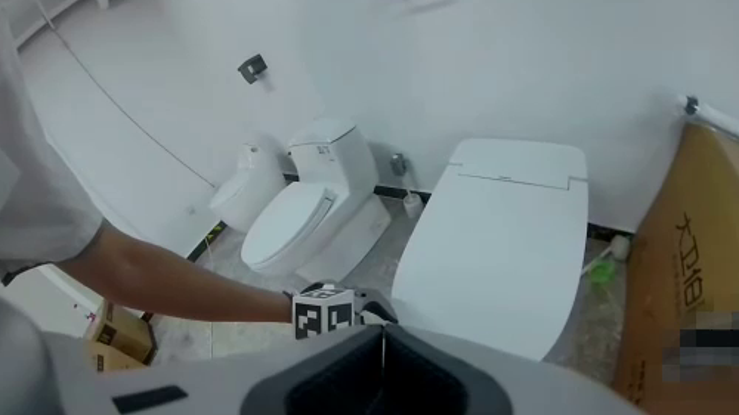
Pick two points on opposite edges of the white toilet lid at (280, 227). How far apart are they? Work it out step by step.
Actual size ≈ 45.9 cm
Endpoints: (246, 262), (323, 185)
Size in the image = √((323 − 246)² + (262 − 185)²) = 109 px
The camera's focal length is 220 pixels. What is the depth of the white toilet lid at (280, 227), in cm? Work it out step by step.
Distance from the camera = focal length × actual size / size in the image = 220 × 45.9 / 109 = 92.6 cm
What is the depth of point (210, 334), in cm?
127.8
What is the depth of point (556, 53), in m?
0.450
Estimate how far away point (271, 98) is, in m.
1.354
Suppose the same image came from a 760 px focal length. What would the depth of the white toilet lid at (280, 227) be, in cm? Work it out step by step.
Distance from the camera = focal length × actual size / size in the image = 760 × 45.9 / 109 = 320.0 cm
